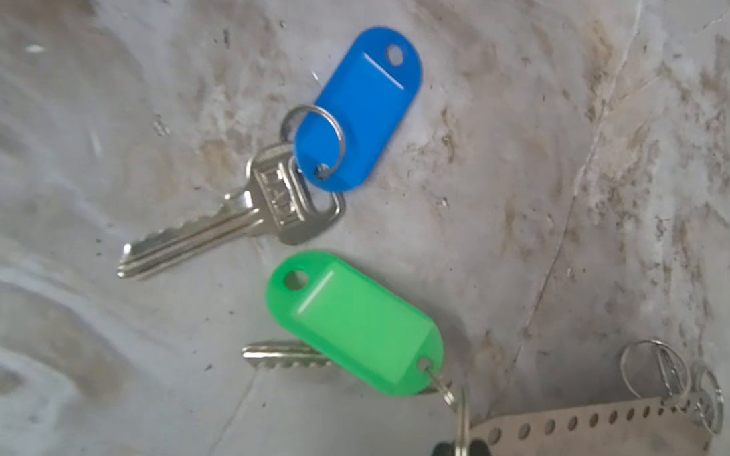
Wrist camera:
The image puts the point at <514, 111> at a depth of 143 millimetres.
Going straight from the point at <176, 263> to the point at <7, 105> covers 47 millimetres.
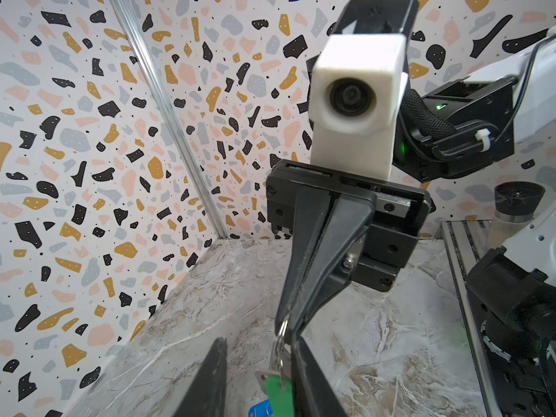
The image puts the point at <325, 22> at a depth of 537 millimetres.
Going straight from the point at <418, 327> to the point at <235, 26> covers 738 millimetres.
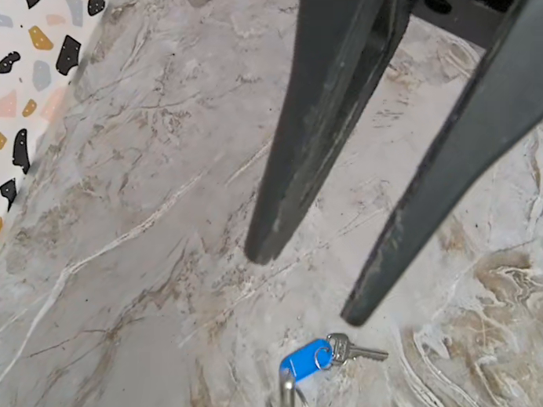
The image puts the point at <34, 404> at a depth of 533 millimetres.
Going straight from the point at <316, 182> to the point at <428, 319> covers 356 millimetres.
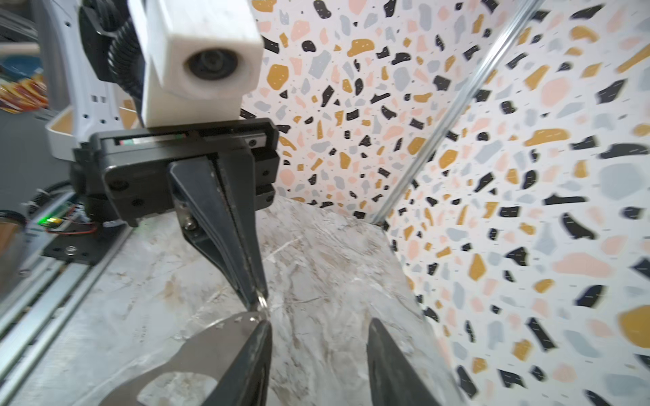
The image puts the point at <198, 39> at a depth of 70 millimetres.
Going straight from the point at <462, 113> to the point at <140, 339> covers 927 millimetres.
